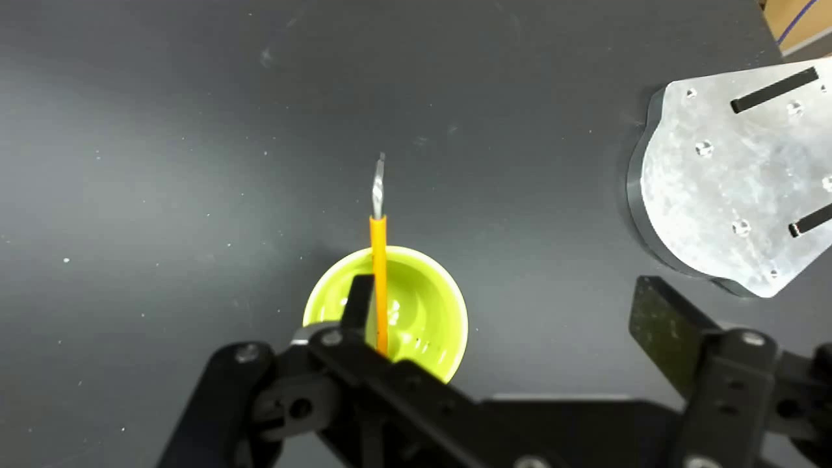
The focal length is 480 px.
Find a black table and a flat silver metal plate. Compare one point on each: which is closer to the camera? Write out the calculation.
Black table: at (195, 163), depth ≈ 33.4 cm
Flat silver metal plate: at (735, 175), depth ≈ 39.0 cm
Comparison: 33.4 < 39.0
Answer: black table
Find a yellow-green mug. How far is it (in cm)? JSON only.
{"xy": [428, 312], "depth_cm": 32.5}
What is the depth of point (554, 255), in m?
0.375
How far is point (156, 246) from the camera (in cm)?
32.3
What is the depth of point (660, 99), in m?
0.391
